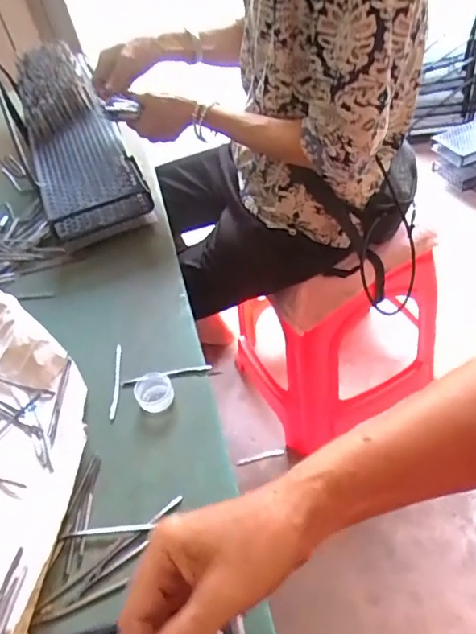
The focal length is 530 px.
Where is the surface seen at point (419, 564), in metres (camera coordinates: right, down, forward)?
(0.340, 0.464, 0.987)

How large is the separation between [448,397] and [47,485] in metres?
0.392

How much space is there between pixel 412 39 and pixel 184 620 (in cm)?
68.4

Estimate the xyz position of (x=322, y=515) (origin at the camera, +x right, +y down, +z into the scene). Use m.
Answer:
(0.048, 0.112, 0.297)

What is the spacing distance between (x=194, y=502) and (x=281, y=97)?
51.9cm

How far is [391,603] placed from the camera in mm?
980

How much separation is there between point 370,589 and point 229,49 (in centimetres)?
102.2

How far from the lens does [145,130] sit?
809 millimetres

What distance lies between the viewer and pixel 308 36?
61.3cm

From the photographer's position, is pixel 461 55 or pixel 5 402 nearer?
pixel 5 402

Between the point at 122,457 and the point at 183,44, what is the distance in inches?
27.08

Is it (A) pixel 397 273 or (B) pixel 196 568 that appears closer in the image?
(B) pixel 196 568

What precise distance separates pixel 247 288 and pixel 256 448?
0.470 m

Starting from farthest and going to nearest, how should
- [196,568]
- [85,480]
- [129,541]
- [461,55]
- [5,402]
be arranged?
1. [461,55]
2. [5,402]
3. [85,480]
4. [129,541]
5. [196,568]

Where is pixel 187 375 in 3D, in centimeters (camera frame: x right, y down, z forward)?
(-5.8, 6.6, 60.0)

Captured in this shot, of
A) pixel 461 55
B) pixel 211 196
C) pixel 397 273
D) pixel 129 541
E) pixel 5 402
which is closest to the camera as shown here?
pixel 129 541

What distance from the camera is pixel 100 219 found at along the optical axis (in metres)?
0.800

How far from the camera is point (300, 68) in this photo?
654 mm

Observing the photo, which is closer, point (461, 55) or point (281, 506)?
point (281, 506)

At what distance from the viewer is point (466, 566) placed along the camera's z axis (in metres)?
0.973

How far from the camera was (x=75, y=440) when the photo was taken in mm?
555

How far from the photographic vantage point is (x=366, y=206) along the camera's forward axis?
81.0cm

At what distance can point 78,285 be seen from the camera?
0.757m
